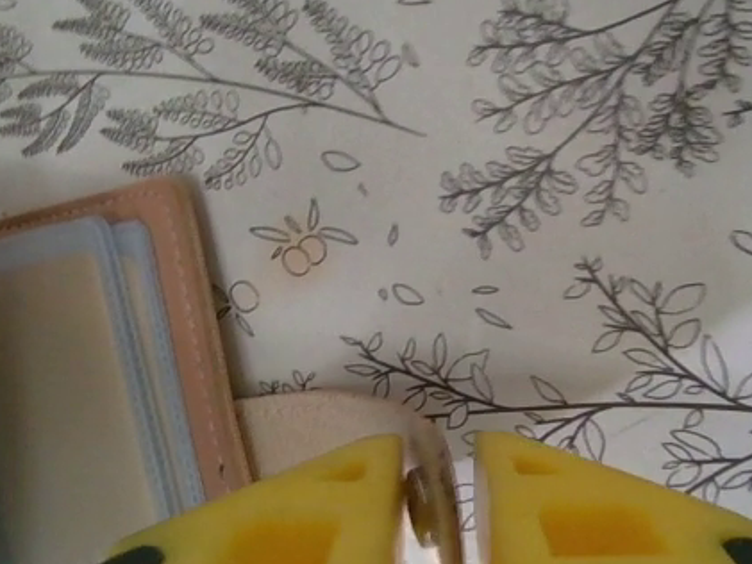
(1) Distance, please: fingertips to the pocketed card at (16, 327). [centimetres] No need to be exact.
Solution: 8 centimetres.
